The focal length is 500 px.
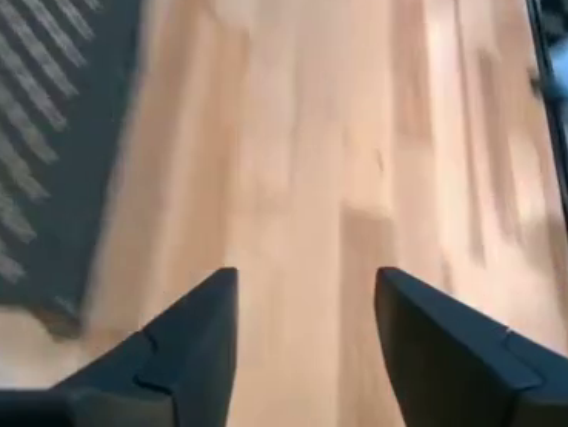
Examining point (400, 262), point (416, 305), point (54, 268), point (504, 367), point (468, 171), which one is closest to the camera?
point (504, 367)

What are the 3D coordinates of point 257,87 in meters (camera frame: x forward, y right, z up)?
(0.424, -0.023, 0.107)

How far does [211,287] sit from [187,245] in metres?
0.27

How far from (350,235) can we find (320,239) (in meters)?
0.03

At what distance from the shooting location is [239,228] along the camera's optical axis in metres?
0.37

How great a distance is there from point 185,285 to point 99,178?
153 millimetres

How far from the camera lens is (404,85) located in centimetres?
48.6

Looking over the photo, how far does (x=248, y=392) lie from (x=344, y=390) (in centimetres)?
7.1

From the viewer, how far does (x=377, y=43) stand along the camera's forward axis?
0.49m

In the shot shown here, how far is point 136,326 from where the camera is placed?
32.3cm

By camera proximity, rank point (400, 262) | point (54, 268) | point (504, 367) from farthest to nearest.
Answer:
point (400, 262)
point (54, 268)
point (504, 367)

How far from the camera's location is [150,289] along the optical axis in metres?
0.34

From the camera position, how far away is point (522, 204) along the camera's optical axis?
1.593ft

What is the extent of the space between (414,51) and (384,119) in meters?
0.10

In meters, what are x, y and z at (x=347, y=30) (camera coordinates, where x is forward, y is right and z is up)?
(0.485, 0.061, 0.178)

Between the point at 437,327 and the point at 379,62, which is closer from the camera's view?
the point at 437,327

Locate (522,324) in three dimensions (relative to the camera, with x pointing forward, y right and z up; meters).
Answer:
(0.437, 0.205, -0.096)

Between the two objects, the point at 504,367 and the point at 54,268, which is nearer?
the point at 504,367

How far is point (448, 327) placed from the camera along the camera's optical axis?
0.248 ft

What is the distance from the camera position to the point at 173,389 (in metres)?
0.06

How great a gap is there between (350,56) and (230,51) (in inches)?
4.71

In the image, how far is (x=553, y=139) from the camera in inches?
21.11

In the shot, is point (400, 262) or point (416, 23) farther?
point (416, 23)
